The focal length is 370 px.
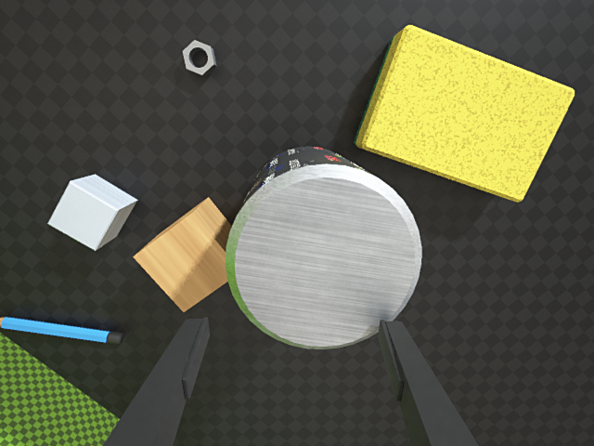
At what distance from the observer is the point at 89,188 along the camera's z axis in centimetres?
20.9

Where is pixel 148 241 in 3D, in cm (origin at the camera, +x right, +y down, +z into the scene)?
(-9.9, 1.2, 24.3)

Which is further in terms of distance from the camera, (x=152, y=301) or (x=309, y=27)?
(x=152, y=301)

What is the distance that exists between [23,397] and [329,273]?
0.695 meters

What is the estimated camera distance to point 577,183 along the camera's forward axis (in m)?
0.242

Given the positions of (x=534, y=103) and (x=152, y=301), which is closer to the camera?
(x=534, y=103)

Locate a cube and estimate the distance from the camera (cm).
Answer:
[189, 255], 20.2 cm

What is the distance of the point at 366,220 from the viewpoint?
13.0 cm

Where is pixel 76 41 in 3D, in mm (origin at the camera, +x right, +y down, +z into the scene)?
(-127, -104, 211)

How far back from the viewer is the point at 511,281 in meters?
0.260

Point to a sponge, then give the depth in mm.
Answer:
(461,113), 201 mm

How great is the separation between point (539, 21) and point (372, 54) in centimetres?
10.0

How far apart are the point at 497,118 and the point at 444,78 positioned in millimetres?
38

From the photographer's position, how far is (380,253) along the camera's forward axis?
0.437 feet

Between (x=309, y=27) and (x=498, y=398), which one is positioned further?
(x=498, y=398)

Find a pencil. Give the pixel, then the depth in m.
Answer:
(61, 330), 0.250 m

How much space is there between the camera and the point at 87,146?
22.6 cm

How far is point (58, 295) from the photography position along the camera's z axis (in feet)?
0.824

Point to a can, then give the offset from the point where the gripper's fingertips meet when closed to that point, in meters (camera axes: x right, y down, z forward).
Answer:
(321, 251), offset (0.010, -0.029, -0.006)

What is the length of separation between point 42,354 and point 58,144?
0.151 m

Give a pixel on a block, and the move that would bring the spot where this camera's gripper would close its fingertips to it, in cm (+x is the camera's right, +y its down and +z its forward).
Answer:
(92, 211), offset (-11.4, -4.6, 6.8)

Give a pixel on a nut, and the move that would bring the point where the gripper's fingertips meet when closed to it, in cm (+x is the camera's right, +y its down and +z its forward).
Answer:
(191,52), offset (-5.9, -13.6, 7.0)

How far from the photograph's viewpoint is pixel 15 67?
0.213 metres
